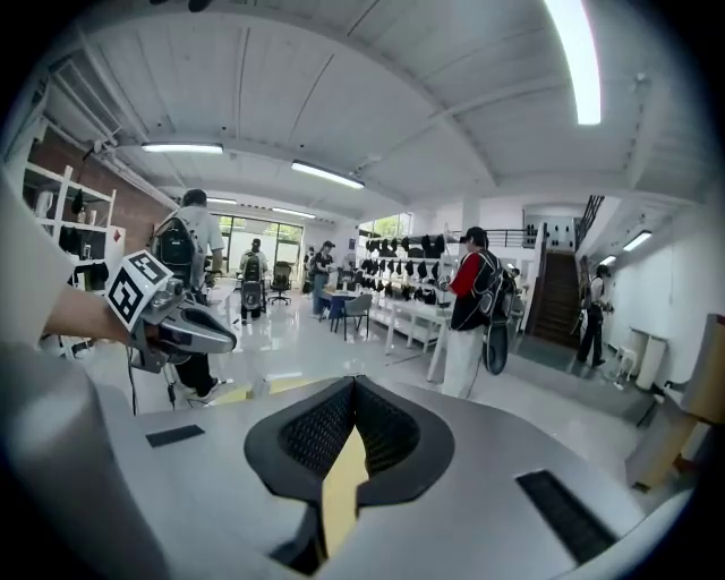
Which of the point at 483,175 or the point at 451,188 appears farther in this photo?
the point at 451,188

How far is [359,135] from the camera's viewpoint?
68.69 inches

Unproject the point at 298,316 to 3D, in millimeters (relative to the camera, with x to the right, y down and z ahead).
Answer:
(-1299, 526, 3548)

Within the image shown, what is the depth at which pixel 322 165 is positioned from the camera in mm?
2419

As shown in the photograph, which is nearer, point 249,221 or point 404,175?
point 404,175

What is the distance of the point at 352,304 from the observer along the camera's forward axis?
2.569 meters

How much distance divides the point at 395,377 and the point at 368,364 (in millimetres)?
394

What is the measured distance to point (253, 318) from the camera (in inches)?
118.63

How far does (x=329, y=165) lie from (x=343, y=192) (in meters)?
1.042

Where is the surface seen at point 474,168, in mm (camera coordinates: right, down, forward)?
(1694, -1828, 1920)

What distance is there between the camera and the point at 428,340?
2.551 m

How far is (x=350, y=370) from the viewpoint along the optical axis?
1882 millimetres

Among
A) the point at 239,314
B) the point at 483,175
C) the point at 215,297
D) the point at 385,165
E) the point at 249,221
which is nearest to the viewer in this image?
the point at 215,297

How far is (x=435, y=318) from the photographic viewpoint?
5.689 feet

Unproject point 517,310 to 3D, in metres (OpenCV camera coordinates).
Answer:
(3.594, 0.428, 3.077)

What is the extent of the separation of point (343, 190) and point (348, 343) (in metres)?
3.146

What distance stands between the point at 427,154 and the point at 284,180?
9.226ft

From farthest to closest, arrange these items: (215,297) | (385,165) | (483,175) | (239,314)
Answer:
(239,314) → (385,165) → (483,175) → (215,297)

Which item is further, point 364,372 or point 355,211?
point 355,211

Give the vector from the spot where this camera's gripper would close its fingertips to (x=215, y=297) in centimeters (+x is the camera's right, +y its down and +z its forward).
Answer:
(-120.1, -0.9, 109.6)

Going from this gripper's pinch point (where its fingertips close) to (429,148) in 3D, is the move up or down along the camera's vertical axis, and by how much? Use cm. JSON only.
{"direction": "up", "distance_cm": 195.8}

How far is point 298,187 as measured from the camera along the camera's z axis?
3.392 metres

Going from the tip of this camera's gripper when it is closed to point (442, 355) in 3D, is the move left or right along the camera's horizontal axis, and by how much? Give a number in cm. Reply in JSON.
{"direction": "right", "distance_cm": 132.1}

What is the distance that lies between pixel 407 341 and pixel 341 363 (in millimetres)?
1362

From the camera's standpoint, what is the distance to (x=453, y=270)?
9.067ft

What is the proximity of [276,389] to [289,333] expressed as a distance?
2367 mm

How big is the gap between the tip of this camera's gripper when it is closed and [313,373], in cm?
191.7
